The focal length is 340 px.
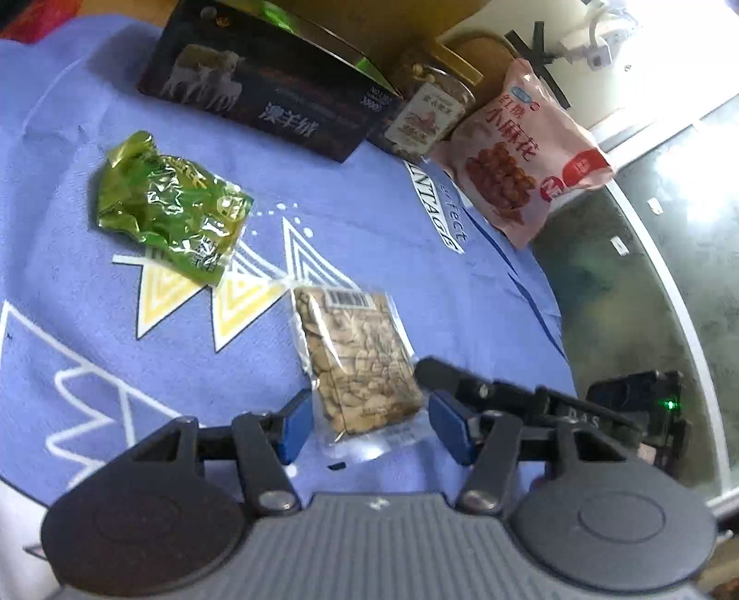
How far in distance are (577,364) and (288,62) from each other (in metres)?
0.652

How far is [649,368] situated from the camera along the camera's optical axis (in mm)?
473

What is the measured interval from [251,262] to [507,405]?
0.152 metres

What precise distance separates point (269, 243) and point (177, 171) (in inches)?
2.64

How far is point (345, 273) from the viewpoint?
0.217 metres

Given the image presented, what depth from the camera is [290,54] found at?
0.593ft

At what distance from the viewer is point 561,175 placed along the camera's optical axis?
423 mm

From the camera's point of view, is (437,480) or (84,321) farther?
(437,480)

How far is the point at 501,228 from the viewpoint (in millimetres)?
501

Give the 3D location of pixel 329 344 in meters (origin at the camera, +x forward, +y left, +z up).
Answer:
(0.173, 0.025, -0.014)

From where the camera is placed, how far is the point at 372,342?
0.191 meters

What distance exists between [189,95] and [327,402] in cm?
22.6

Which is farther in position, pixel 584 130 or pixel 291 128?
pixel 584 130

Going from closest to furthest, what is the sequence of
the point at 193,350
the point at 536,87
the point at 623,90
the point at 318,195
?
1. the point at 193,350
2. the point at 318,195
3. the point at 536,87
4. the point at 623,90

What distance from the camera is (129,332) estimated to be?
11.0 centimetres

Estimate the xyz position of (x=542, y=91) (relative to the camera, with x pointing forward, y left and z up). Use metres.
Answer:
(0.379, -0.239, 0.328)

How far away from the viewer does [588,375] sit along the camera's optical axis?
1.839 feet
